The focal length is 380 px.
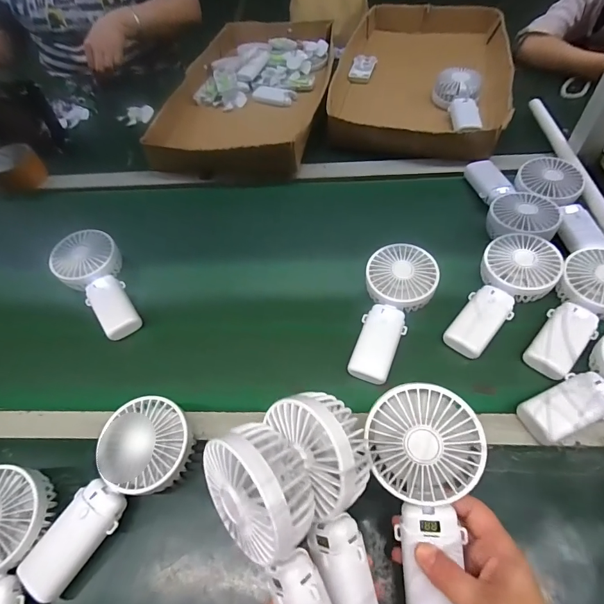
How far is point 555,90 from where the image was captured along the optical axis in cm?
73.4

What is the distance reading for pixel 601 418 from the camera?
0.377m

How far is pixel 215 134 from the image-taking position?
28.54 inches

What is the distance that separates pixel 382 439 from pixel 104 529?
26.3cm

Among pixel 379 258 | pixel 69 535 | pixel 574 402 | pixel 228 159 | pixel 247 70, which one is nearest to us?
pixel 69 535

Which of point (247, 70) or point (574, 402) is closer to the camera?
point (574, 402)

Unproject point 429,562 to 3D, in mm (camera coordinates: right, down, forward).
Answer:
(91, 186, 273)

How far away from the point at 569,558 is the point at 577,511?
0.042m

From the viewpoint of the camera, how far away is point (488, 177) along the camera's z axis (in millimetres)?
576

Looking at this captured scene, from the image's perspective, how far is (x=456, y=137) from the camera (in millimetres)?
605

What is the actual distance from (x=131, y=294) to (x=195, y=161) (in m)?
0.274

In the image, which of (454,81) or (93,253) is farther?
(454,81)

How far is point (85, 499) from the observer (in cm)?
35.2

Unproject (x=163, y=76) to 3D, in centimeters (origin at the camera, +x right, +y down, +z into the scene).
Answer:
(-35.6, -57.8, 98.3)

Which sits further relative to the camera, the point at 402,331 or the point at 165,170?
the point at 165,170

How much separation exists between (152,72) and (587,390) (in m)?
1.145

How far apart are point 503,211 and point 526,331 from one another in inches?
6.81

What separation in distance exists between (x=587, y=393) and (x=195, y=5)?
110.7 centimetres

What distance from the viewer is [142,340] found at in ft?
1.663

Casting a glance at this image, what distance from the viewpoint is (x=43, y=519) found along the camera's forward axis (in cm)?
34.9

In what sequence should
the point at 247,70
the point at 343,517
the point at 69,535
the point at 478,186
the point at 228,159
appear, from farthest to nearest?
1. the point at 247,70
2. the point at 228,159
3. the point at 478,186
4. the point at 69,535
5. the point at 343,517

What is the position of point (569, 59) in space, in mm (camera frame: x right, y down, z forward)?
(509, -460, 729)

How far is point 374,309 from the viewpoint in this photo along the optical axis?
46.4 centimetres
